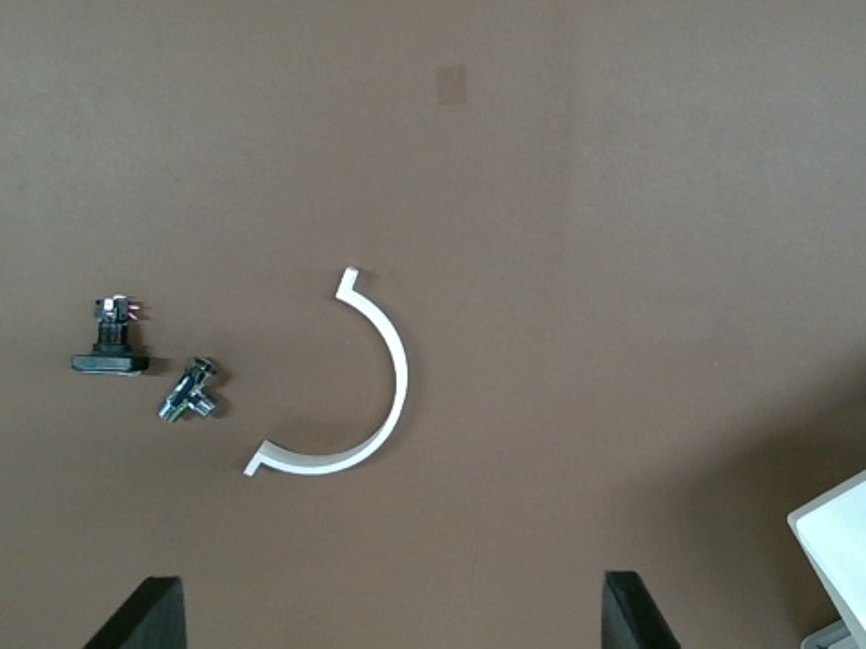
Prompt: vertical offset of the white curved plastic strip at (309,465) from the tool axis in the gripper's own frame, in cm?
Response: 9.5 down

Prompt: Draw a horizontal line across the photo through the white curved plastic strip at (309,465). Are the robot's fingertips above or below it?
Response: Below.

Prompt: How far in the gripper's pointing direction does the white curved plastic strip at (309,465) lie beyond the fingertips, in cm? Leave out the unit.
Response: 42.4

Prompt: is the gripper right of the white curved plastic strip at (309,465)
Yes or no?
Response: Yes.

